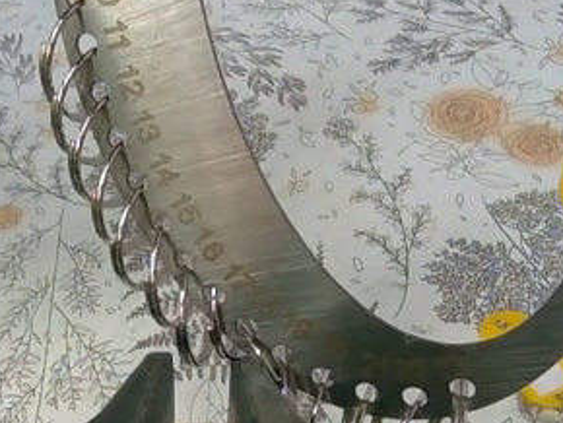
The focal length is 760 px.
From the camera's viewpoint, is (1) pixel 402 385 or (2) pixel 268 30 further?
(2) pixel 268 30

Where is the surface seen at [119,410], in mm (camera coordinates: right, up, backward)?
(-24, -29, -107)

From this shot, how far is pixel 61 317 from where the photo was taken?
1.145 ft

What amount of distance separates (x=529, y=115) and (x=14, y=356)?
0.277 metres

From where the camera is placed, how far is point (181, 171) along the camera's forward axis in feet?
0.405

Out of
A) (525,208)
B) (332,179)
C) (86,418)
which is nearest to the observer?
(86,418)

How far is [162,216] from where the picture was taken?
0.125m

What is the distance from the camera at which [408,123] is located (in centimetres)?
40.5

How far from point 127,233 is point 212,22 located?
0.387m

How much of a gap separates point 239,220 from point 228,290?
0.039 ft

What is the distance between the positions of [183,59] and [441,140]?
0.289m

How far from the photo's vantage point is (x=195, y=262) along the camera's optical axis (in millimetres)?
126

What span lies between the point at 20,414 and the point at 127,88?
23.9 cm

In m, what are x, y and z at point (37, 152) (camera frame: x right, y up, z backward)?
(-0.141, 0.034, -0.433)

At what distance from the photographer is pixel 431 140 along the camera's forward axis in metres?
0.394

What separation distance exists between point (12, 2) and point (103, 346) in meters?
0.325

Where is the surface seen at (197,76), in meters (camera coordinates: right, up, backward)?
(-0.013, 0.021, -0.121)

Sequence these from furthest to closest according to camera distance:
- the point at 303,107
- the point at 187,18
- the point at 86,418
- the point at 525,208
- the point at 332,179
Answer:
the point at 303,107 > the point at 332,179 > the point at 525,208 > the point at 86,418 > the point at 187,18

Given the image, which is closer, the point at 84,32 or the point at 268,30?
the point at 84,32

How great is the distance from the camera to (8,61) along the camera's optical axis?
0.501m

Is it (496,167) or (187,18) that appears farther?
(496,167)

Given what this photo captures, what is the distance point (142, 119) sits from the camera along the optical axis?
123 millimetres

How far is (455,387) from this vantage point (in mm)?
122
